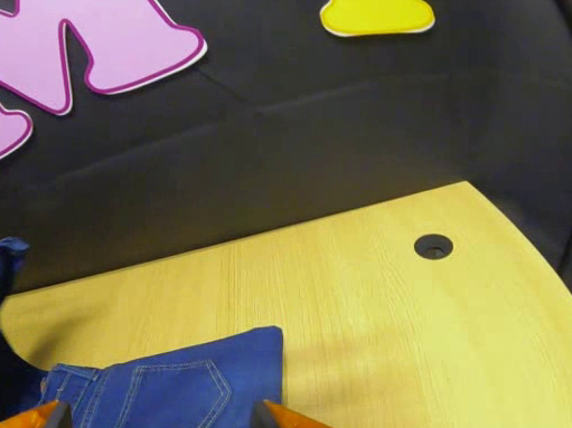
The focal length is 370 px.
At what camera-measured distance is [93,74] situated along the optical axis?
35.0 centimetres

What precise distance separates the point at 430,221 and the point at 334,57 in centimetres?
28.1

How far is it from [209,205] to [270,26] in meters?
0.296

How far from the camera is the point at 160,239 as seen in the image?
0.536m

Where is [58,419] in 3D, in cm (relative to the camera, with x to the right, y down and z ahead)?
(-7.8, 8.8, 9.2)

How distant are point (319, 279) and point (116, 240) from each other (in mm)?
321

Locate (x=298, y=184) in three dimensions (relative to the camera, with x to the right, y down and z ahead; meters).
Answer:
(0.019, -0.047, 0.518)

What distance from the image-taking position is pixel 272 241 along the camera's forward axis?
55.7 centimetres

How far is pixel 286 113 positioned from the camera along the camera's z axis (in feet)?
1.452

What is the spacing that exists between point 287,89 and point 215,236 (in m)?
0.279

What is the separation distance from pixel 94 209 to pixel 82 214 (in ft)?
0.075

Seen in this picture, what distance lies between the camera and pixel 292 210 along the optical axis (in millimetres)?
548

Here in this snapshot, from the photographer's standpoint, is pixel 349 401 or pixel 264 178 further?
pixel 264 178

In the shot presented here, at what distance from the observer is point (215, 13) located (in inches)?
13.70

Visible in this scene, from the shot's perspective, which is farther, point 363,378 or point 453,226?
point 453,226

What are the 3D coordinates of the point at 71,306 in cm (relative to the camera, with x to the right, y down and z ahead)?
(-36.7, 18.3, 51.9)

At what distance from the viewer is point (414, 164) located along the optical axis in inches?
20.89

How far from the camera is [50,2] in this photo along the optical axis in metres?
0.281

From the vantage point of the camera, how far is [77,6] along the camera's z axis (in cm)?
29.5

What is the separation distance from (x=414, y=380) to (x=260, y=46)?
42.8cm
